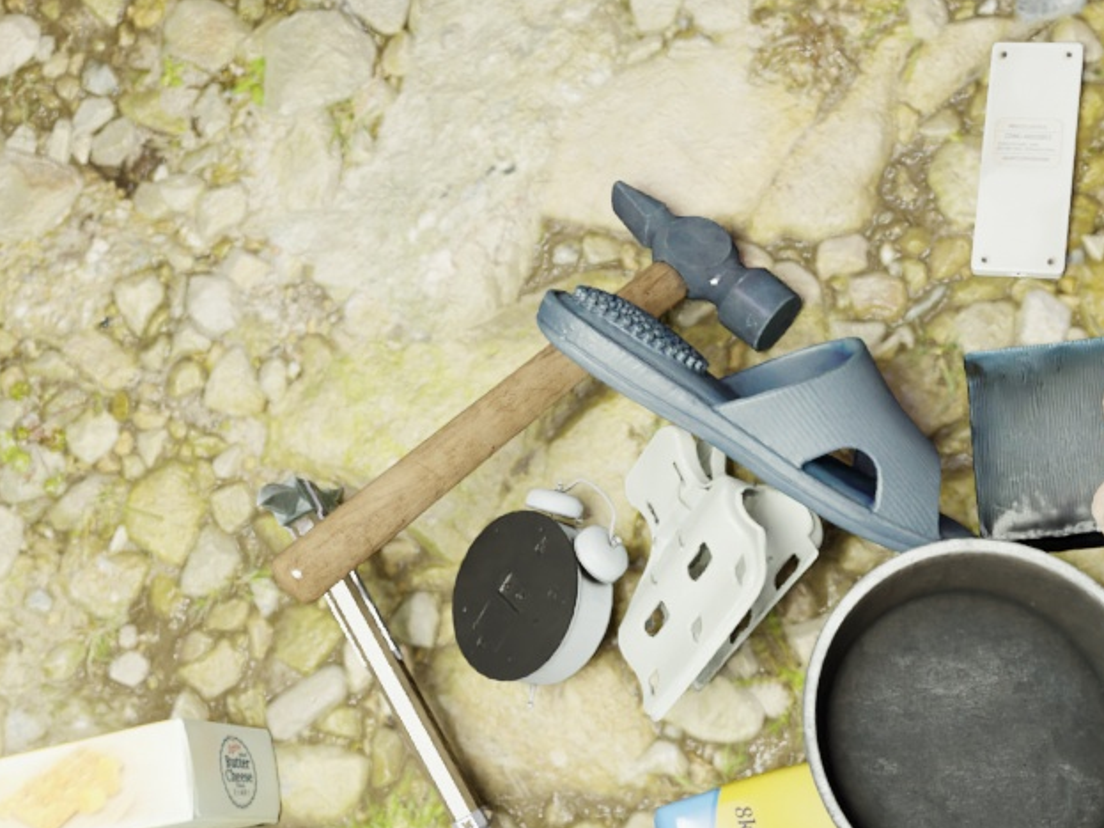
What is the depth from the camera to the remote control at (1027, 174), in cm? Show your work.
Edge pixels: (1038, 42), (1015, 278)
True size across the view ≈ 13.3 cm
Size in pixels = √((1038 − 1015)² + (278 − 42)²) = 237 px
Focal length ≈ 1630 px
Depth = focal length × true size / size in pixels = 1630 × 13.3 / 237 = 91.5 cm
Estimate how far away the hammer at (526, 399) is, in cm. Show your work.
Edge pixels: (663, 202), (299, 600)
True size across the view ≈ 28.7 cm
Size in pixels = √((663 − 299)² + (600 − 202)²) = 539 px
Depth = focal length × true size / size in pixels = 1630 × 28.7 / 539 = 86.8 cm
